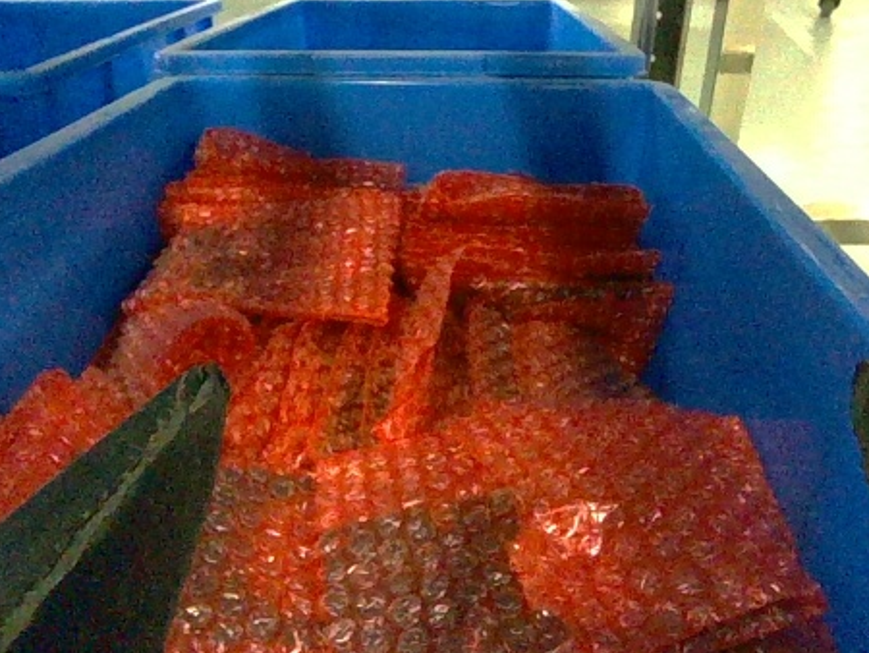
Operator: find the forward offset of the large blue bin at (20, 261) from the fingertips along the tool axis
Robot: It's 0.206 m.
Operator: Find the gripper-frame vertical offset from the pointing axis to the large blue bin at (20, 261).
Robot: You'd move 0.115 m down.
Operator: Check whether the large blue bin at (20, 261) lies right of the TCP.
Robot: No.
